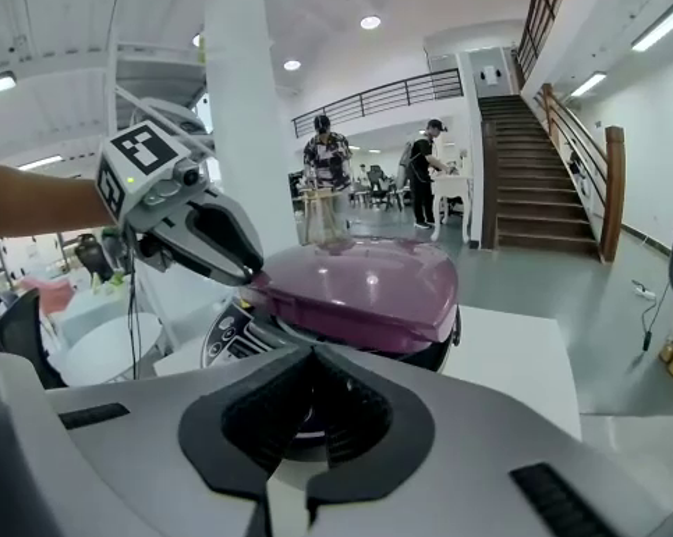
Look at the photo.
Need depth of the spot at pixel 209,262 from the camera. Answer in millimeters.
Around 168 mm.
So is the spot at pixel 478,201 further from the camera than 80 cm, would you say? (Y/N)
Y
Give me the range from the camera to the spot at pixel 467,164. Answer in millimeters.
Depth: 2015 mm.
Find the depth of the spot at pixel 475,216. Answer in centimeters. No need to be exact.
Maybe 200 cm.
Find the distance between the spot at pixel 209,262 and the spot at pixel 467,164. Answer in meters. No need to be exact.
Approximately 2.69 m.
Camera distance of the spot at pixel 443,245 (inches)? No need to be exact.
Estimated at 94 in.
